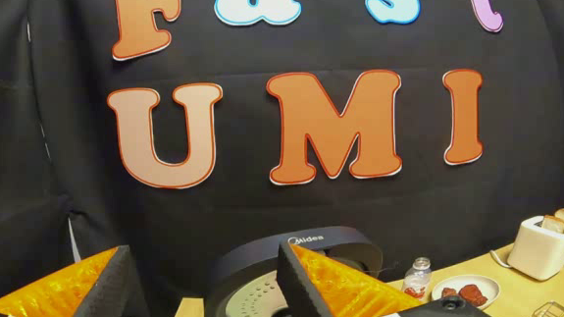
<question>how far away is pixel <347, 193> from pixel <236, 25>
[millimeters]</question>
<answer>583 millimeters</answer>
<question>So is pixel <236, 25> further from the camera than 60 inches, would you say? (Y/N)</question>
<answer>N</answer>
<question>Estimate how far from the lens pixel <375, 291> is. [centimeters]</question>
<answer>11.4 centimeters</answer>
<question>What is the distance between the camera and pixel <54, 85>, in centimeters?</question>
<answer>72.0 centimeters</answer>
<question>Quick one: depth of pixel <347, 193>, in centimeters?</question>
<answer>82.9 centimeters</answer>
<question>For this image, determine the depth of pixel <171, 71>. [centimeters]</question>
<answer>74.9 centimeters</answer>
